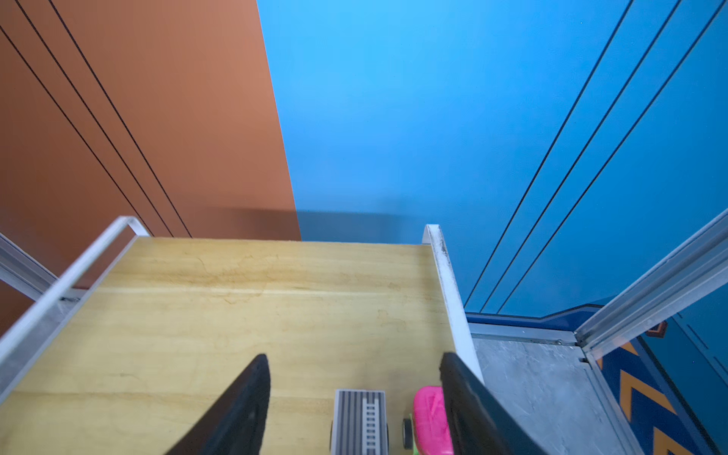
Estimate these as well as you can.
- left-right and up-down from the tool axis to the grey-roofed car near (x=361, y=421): Right: 0.4 cm; down: 4.9 cm
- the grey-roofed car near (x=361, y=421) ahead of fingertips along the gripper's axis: 0.7 cm
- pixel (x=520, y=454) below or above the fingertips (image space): Below
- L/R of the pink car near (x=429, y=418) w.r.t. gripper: Right
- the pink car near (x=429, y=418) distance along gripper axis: 0.9 cm
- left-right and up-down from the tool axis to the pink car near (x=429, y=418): Right: 3.8 cm; down: 5.1 cm
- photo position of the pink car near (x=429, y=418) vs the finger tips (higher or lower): Lower
